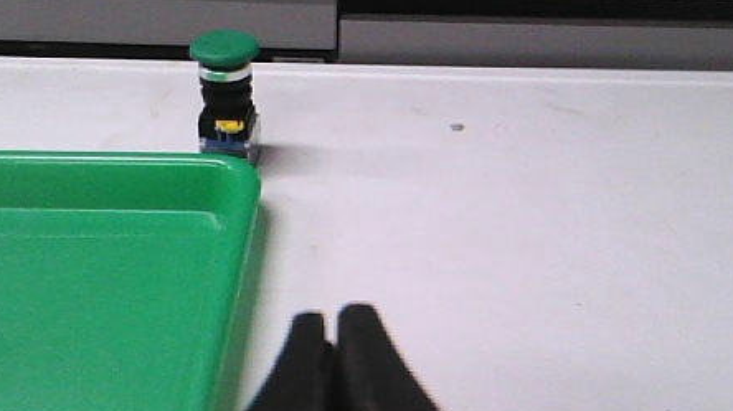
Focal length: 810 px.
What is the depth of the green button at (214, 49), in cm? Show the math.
Actual size ~ 3.6 cm
Edges: (190, 49), (258, 49)
Apparent size = 258 - 190 = 68 px
Depth = focal length * actual size / apparent size = 810 * 3.6 / 68 = 42.9 cm
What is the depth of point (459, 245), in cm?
41.3
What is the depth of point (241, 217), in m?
0.402
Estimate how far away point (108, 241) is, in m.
0.418
